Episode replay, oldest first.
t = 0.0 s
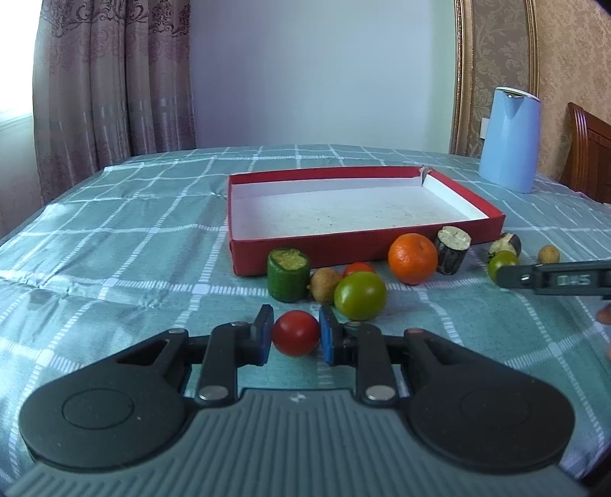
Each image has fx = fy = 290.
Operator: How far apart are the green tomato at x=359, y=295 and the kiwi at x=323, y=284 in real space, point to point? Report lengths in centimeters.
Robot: about 3 cm
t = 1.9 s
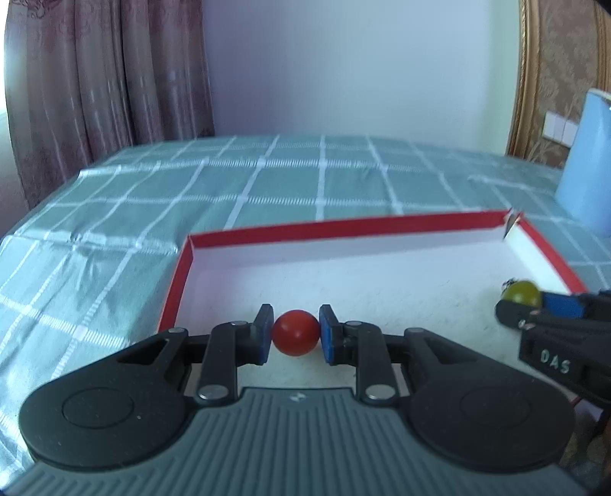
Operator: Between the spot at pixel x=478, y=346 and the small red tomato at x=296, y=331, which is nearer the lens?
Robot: the small red tomato at x=296, y=331
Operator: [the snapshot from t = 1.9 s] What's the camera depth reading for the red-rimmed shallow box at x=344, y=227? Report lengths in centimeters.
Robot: about 23 cm
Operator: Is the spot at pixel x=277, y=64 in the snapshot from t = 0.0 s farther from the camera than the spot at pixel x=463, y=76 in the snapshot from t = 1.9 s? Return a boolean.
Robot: true
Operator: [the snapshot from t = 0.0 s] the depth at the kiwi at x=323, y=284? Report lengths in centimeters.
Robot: about 20 cm
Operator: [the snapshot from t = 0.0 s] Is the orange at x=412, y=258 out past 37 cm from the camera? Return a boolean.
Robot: false
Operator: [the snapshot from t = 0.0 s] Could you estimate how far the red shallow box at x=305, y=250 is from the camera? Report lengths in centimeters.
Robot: about 24 cm
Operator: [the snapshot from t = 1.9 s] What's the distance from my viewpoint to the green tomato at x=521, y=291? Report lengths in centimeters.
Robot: about 16 cm
